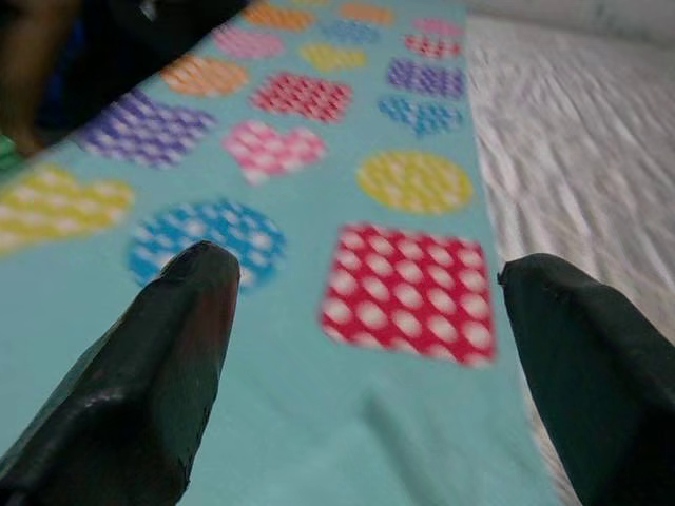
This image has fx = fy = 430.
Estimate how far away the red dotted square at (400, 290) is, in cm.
35.4
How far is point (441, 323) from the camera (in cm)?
33.6
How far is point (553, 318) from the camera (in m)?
0.079
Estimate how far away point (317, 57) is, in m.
0.763
